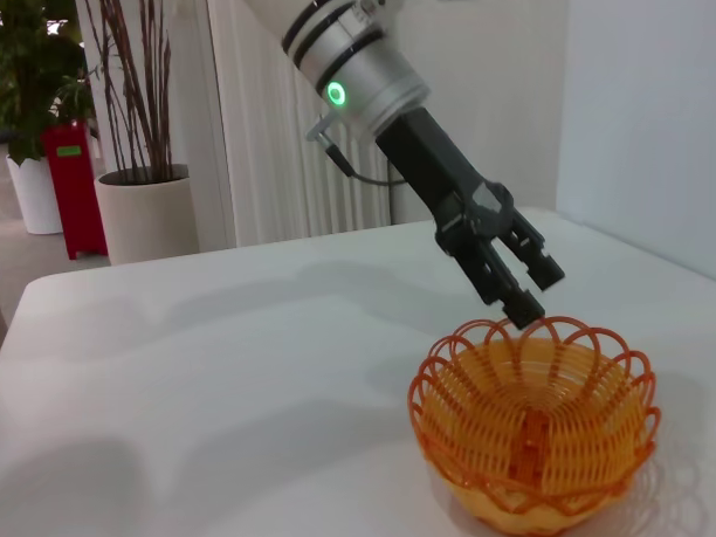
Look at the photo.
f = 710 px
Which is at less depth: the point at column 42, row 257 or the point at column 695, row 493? The point at column 695, row 493
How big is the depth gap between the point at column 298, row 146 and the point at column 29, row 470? About 1.34 m
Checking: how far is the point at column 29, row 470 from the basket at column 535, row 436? About 0.29 m
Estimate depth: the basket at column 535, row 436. About 0.39 m
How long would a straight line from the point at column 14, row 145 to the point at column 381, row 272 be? About 2.51 m
